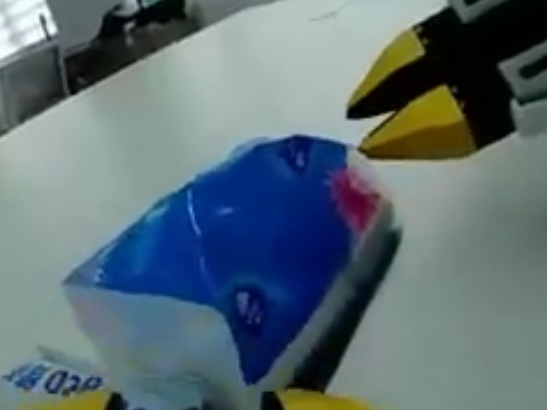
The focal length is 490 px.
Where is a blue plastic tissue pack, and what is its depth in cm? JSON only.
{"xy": [221, 288], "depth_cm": 16.5}
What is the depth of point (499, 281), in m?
0.18
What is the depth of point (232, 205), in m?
0.19
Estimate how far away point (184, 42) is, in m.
1.36
